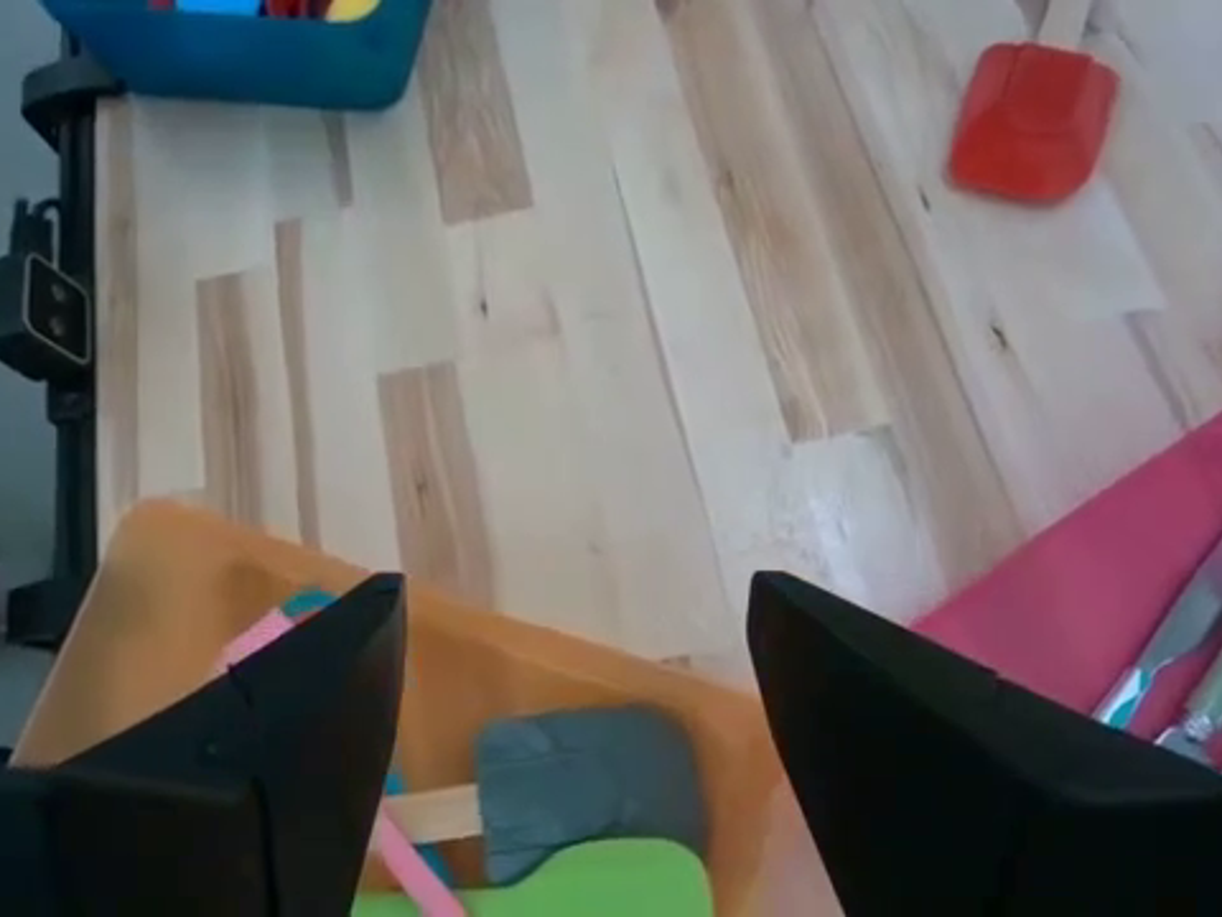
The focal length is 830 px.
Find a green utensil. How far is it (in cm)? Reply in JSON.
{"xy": [637, 877], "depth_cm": 28.2}
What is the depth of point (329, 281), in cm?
41.1
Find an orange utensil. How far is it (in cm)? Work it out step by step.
Pixel: (1039, 103)
Edge pixels: (974, 80), (1109, 116)
Apparent size = sqrt((1109 - 974)**2 + (116 - 80)**2) = 140 px
Actual size ~ 6.2 cm
Distance from the camera = focal length * actual size / apparent size = 830 * 6.2 / 140 = 36.8 cm
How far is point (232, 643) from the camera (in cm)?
33.7
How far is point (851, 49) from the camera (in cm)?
41.8
